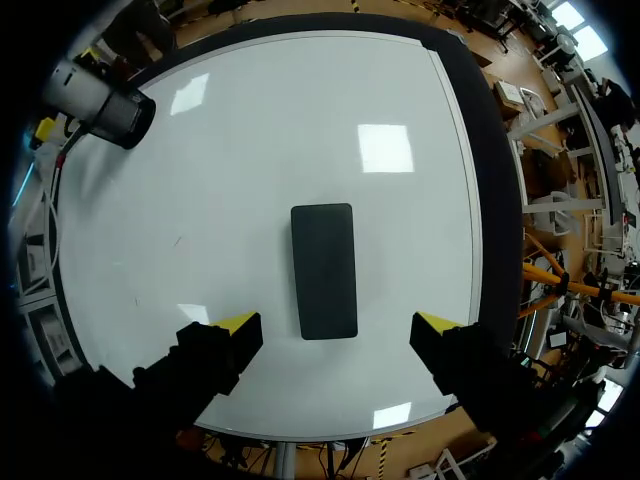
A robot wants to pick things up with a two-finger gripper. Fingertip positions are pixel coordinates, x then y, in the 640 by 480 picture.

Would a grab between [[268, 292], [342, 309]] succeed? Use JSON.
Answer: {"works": false, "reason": "finger_hits_object"}

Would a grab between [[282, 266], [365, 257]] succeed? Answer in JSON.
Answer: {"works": true}

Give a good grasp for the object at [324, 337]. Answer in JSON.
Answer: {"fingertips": [[286, 271], [362, 266]]}

